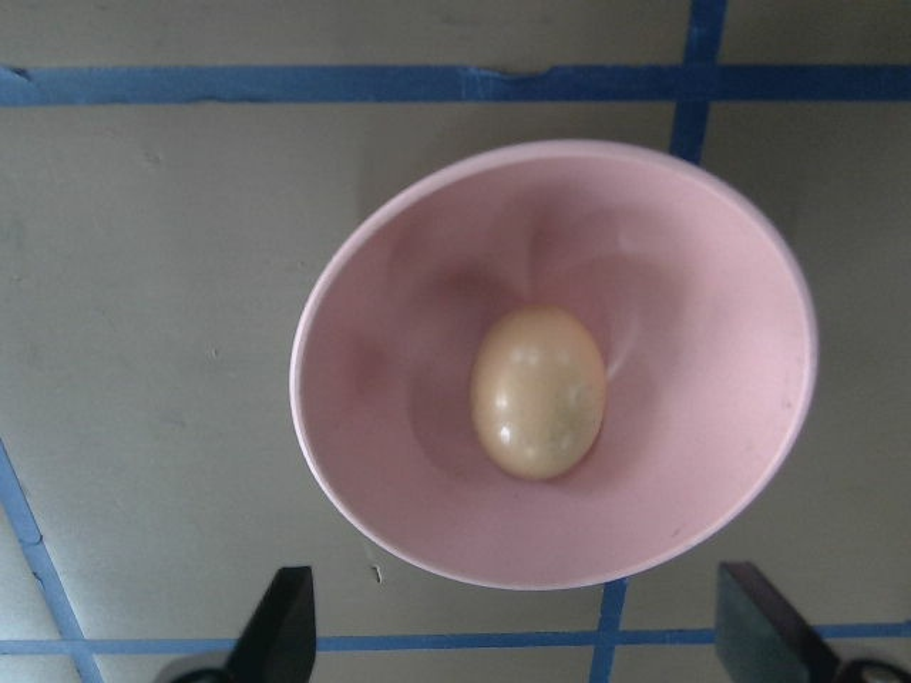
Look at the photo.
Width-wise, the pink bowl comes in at 13.2 cm.
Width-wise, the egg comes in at 4.1 cm.
